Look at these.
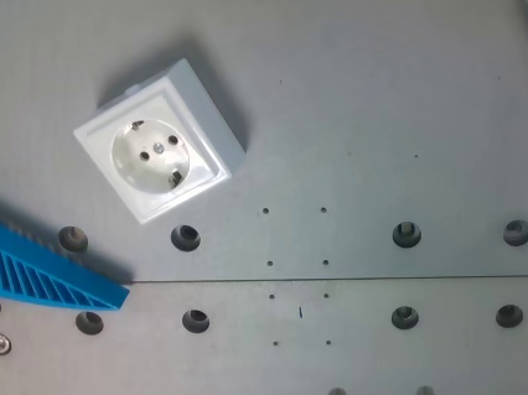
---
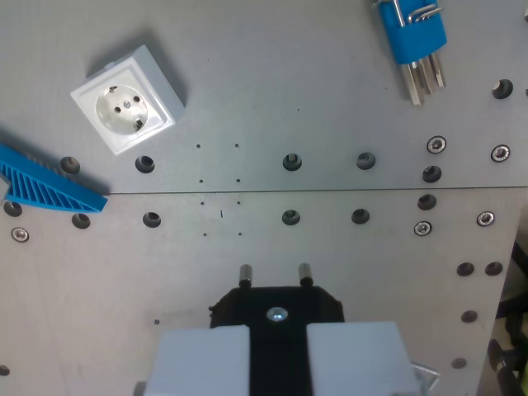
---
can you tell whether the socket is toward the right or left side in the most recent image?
left
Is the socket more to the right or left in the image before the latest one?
left
